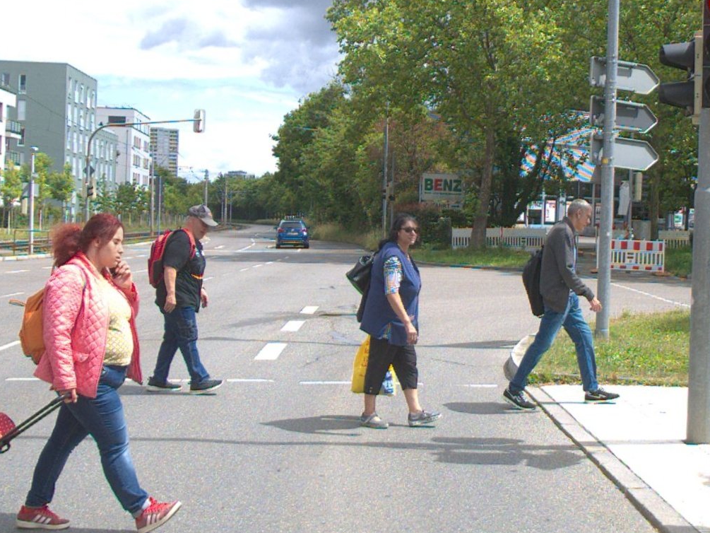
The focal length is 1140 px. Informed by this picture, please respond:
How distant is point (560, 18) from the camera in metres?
40.5

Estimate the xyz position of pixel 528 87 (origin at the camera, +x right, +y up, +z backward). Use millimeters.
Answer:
(6753, 6639, -43960)

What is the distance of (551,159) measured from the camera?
173 feet

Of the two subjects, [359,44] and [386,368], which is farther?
[359,44]

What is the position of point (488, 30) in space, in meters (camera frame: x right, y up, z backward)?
(4.92, 8.30, -41.68)

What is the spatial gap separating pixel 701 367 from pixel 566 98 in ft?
133

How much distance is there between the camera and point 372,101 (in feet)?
156

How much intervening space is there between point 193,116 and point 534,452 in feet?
152

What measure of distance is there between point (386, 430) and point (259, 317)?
9.01m

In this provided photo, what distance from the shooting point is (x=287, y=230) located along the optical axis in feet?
193

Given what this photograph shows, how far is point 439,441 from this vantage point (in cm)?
815

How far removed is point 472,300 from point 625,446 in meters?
14.7

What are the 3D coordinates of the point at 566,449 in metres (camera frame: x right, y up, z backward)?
(1.46, -1.20, -7.86)

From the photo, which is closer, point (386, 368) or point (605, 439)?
point (605, 439)

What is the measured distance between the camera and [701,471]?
7041 mm

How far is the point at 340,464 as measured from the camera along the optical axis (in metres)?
7.48

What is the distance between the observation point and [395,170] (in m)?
51.3

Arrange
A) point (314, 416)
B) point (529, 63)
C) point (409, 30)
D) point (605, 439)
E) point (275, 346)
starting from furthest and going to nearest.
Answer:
point (409, 30), point (529, 63), point (275, 346), point (314, 416), point (605, 439)

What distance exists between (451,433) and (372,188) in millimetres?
50606

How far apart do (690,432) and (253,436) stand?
318 cm

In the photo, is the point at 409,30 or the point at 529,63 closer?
the point at 529,63

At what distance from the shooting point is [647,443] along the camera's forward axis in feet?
26.1

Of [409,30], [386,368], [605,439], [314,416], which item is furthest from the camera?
[409,30]
